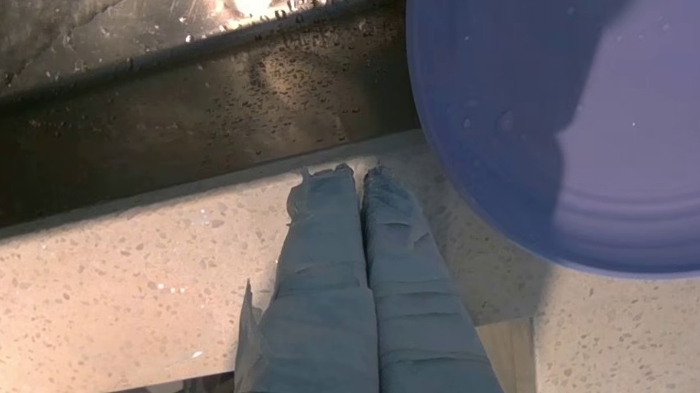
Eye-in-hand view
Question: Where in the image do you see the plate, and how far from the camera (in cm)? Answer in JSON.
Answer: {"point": [640, 83], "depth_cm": 19}

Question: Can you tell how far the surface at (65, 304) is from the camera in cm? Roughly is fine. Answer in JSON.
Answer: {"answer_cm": 23}

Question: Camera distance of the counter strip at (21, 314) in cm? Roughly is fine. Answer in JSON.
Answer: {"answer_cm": 24}

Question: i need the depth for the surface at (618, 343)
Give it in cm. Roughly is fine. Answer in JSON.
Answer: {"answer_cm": 26}

